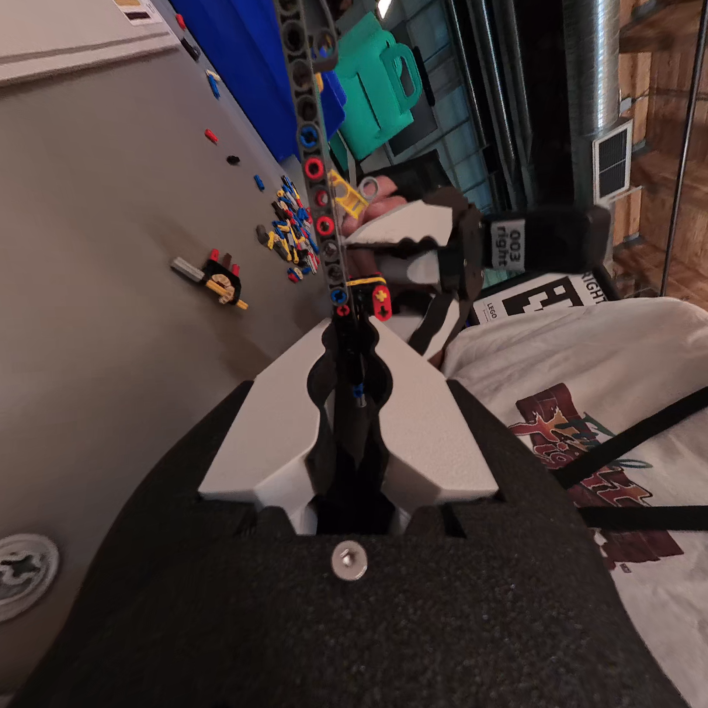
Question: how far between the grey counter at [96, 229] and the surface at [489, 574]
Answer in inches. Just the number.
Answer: 7.5

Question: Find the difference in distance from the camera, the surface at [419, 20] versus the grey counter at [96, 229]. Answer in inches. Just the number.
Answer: 179.4

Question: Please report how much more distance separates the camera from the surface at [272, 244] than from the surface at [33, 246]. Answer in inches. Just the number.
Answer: 6.4

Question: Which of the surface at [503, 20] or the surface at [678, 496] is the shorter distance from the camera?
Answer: surface at [678, 496]

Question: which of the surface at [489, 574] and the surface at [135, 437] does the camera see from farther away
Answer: surface at [135, 437]

